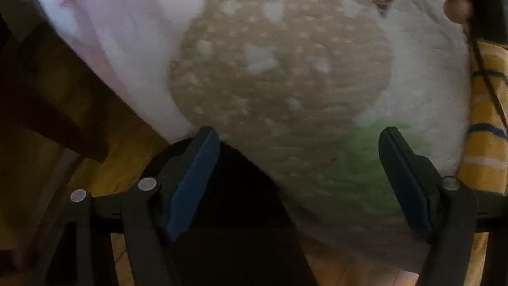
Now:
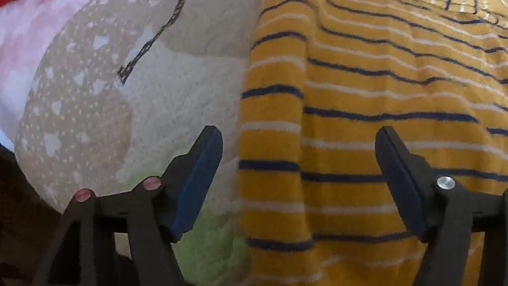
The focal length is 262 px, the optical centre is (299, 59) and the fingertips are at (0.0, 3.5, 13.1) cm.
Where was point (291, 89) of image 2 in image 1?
[507, 81]
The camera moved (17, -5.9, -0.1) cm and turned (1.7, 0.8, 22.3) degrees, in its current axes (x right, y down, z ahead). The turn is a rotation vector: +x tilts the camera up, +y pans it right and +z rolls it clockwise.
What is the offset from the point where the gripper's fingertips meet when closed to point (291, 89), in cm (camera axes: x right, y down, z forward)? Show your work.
In image 1: (507, 81)
Lens distortion: too large to triangulate
Depth ≈ 15.8 cm
Right of the camera = (x - centre x) · depth / focal length = (291 - 299) · 15.8 / 262 = -0.5 cm
Down from the camera = (y - centre y) · depth / focal length = (89 - 59) · 15.8 / 262 = 1.8 cm
From the fingertips = (right, down, depth) - fingertips = (-0.5, 1.8, 15.8) - (0.0, 3.5, 13.1) = (-0.5, -1.7, 2.7) cm
Between the fingers? no
